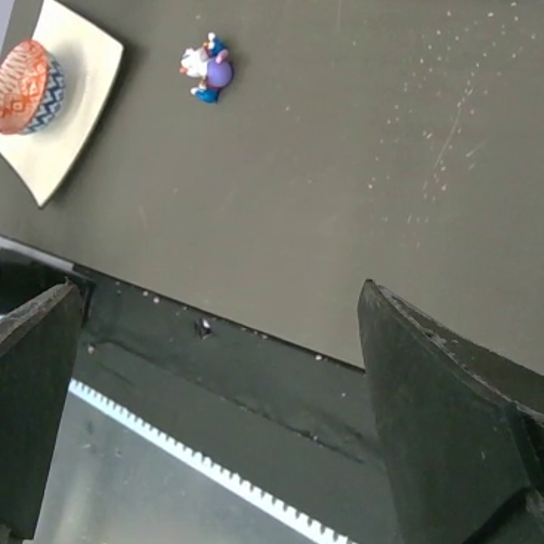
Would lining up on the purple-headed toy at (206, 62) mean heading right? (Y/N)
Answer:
N
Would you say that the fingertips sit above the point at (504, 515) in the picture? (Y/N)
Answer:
Y.
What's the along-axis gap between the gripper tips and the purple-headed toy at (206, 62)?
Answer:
0.382m in the pointing direction.
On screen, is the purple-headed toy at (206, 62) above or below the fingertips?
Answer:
The purple-headed toy at (206, 62) appears above the fingertips in the image.
